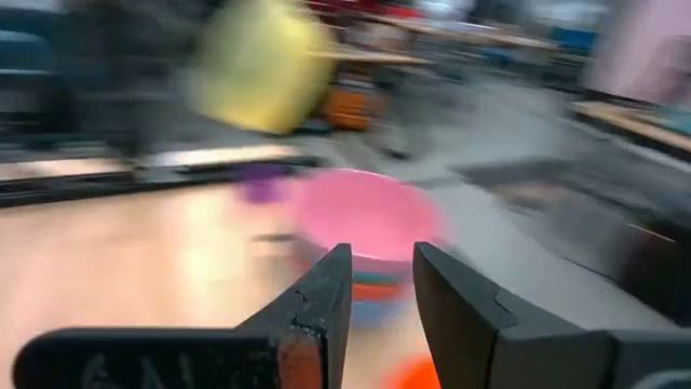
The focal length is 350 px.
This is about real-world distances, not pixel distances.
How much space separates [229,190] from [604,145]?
290.0 centimetres

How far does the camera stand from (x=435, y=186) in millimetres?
2779

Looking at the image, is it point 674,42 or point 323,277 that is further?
point 674,42

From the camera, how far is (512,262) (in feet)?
6.890

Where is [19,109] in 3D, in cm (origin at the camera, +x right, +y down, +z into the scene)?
(-209.6, -56.2, 221.9)

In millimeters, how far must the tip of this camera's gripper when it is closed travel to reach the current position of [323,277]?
34

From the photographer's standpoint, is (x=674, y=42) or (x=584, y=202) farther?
(x=674, y=42)

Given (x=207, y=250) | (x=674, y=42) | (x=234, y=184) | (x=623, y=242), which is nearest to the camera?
(x=207, y=250)

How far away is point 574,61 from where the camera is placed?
4.463 metres

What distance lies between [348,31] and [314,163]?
3.014m

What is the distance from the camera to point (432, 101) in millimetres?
4395

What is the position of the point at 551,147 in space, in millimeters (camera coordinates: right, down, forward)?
(2299, -560, 3901)

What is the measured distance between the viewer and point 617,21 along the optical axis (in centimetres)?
380.7

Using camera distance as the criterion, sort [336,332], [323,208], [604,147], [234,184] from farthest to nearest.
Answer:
[604,147] > [234,184] > [323,208] > [336,332]

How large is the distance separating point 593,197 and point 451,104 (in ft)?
7.759

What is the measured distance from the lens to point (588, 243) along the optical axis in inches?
93.57

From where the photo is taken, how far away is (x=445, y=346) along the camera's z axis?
0.080 meters

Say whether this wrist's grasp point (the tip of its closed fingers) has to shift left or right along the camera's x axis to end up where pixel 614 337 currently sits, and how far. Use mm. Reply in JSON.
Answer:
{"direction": "right", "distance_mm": 17}

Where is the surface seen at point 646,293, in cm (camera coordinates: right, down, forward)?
(165.3, 53.0, 190.7)

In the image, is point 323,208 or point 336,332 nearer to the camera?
point 336,332

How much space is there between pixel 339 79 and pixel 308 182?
3265 millimetres

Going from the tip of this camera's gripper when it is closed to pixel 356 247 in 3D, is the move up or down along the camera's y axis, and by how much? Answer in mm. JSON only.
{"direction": "down", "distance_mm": 35}

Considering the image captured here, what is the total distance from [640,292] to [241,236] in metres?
2.273

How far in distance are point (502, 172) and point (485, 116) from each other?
1688 mm

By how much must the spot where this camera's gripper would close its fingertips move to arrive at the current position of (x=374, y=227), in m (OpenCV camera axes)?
(0.019, 0.014, 0.270)

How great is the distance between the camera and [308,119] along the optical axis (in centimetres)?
343.8

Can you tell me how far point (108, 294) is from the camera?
52.3 cm
